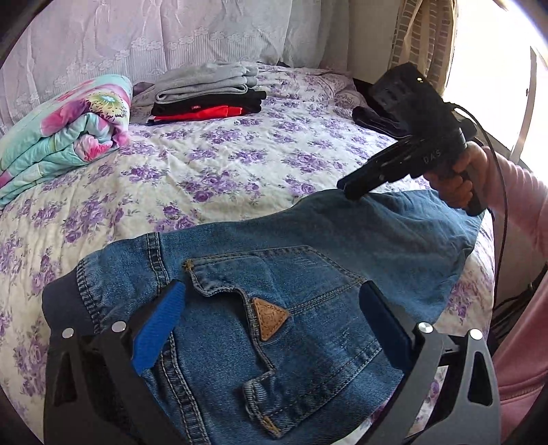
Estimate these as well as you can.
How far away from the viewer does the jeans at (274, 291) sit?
In camera coordinates, the jeans at (274, 291) has a depth of 12.4 cm.
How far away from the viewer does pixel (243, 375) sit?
In camera coordinates, pixel (243, 375) has a depth of 7.7 cm.
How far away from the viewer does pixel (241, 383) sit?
In camera coordinates, pixel (241, 383) has a depth of 7.2 cm.
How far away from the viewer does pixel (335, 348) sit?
In camera coordinates, pixel (335, 348) has a depth of 10.1 cm.
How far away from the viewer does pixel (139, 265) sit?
In camera coordinates, pixel (139, 265) has a depth of 9.7 cm.
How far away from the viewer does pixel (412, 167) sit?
In camera coordinates, pixel (412, 167) has a depth of 14.5 cm.
